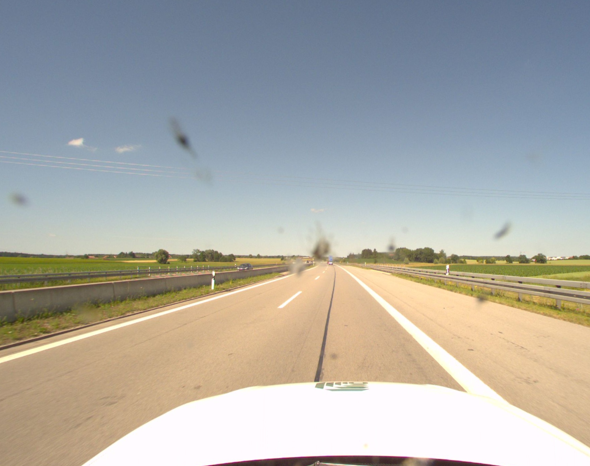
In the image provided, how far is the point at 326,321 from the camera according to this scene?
806cm

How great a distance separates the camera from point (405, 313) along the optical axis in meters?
8.62

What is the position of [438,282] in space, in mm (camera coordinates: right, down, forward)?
(9563, 3228, 20127)

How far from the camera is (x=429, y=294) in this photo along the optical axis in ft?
43.6

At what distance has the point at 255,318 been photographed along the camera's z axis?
8930mm

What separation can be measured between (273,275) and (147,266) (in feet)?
50.7

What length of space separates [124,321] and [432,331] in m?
8.13

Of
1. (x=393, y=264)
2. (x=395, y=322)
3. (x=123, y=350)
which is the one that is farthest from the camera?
(x=393, y=264)

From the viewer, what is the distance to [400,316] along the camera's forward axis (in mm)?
8223

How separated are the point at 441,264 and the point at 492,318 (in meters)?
10.6

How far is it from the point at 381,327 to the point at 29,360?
649 centimetres

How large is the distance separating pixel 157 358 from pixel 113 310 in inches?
254

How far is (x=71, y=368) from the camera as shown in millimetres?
5219

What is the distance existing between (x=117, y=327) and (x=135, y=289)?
5.11 meters

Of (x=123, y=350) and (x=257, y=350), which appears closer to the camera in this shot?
(x=257, y=350)

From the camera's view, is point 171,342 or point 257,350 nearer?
point 257,350

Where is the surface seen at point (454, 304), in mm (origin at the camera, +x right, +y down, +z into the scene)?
(5429, 2380, 10195)

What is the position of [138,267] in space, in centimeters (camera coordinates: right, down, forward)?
(-1718, 401, 3859)

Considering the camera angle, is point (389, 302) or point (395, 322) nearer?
point (395, 322)

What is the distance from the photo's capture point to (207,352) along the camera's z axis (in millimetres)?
5693

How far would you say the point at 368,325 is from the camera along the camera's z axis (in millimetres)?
7433

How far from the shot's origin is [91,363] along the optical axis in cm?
542

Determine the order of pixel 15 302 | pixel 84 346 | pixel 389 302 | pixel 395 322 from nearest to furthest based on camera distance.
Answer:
pixel 84 346 → pixel 395 322 → pixel 15 302 → pixel 389 302
